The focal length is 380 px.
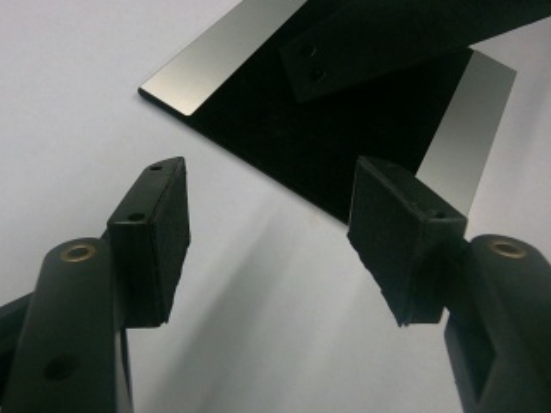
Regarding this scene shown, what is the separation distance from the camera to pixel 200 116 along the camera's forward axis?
0.175 m

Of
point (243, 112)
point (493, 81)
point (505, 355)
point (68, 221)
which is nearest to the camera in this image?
point (505, 355)

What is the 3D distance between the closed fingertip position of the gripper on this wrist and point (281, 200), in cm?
5.8

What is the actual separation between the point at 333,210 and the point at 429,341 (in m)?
0.064

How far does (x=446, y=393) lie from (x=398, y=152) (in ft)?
0.359

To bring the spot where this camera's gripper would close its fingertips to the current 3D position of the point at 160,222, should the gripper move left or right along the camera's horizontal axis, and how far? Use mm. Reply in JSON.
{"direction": "left", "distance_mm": 22}

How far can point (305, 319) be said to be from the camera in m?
0.143

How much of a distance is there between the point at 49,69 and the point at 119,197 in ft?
0.257

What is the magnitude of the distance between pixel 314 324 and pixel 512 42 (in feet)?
0.829

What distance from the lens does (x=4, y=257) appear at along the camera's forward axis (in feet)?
0.414

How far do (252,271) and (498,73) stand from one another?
0.212 metres

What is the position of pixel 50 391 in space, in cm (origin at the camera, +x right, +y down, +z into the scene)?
(-2.9, 2.4, 4.6)

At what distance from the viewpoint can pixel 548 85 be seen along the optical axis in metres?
0.254

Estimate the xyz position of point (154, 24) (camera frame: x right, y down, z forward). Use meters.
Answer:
(-0.066, -0.099, 0.199)

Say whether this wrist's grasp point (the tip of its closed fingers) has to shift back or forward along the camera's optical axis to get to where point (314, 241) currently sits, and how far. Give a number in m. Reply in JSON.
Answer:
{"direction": "forward", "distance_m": 0.052}

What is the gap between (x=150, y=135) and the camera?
165 mm

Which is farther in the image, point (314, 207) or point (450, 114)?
point (450, 114)

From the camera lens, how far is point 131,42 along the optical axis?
189 mm

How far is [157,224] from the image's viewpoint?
0.256 ft

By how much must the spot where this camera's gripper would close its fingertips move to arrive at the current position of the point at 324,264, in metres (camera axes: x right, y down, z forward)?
(0.023, 0.028, 0.048)

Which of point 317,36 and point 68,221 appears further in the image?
point 317,36

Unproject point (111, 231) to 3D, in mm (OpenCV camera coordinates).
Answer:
(-34, 5, 76)

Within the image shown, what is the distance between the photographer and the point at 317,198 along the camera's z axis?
0.553ft

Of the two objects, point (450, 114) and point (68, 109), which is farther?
point (450, 114)

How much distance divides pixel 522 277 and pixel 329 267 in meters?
0.091

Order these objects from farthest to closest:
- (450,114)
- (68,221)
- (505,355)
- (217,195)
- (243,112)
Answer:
1. (450,114)
2. (243,112)
3. (217,195)
4. (68,221)
5. (505,355)

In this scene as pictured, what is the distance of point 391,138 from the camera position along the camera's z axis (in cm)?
19.7
